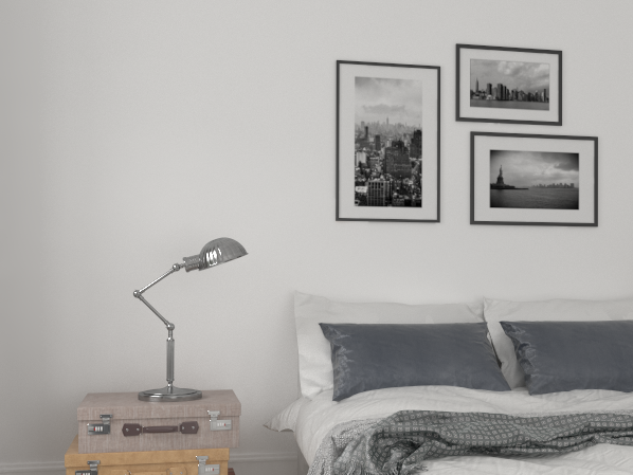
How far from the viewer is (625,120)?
5019 millimetres

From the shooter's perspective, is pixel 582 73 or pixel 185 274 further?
pixel 582 73

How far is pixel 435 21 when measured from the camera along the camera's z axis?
4874 mm

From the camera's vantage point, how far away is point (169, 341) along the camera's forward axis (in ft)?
13.5

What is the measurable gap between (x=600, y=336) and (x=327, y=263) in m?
1.39

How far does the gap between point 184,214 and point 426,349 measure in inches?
53.8

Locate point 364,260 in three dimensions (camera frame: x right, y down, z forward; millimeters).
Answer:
(246, 118, 4762)

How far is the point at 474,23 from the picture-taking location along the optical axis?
193 inches

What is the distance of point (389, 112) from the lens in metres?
4.81

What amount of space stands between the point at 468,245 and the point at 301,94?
115cm

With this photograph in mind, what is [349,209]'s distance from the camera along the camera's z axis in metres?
4.75

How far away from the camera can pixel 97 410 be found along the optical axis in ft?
12.6

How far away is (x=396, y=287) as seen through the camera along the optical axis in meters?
4.78

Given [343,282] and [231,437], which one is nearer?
[231,437]

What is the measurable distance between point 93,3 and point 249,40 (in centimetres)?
74

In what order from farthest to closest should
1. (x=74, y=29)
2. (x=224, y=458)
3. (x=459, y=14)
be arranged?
1. (x=459, y=14)
2. (x=74, y=29)
3. (x=224, y=458)

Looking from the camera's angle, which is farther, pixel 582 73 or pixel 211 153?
pixel 582 73

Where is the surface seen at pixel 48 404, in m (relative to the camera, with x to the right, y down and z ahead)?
(-1.25, 0.79, 4.50)

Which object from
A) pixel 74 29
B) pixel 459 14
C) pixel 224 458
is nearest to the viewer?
pixel 224 458

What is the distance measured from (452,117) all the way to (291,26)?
94cm

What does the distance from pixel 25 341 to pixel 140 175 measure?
0.94 meters

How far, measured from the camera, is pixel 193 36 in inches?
184

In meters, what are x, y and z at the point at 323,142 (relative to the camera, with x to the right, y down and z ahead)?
(0.04, -0.48, 4.75)
